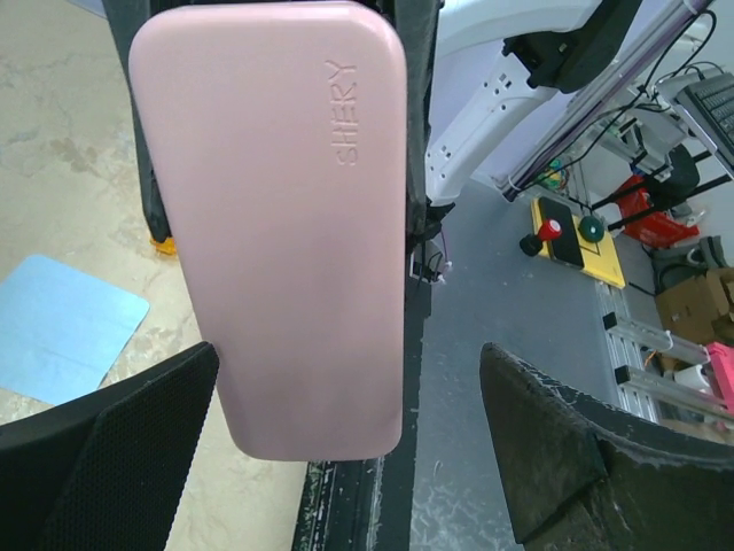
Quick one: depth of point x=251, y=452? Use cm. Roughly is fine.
18 centimetres
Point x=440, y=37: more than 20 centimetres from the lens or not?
yes
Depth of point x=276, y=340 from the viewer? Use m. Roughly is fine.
0.15 metres
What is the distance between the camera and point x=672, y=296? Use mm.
2551 millimetres
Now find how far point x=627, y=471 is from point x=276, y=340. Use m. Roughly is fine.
0.11 metres
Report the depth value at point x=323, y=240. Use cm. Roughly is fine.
13 centimetres
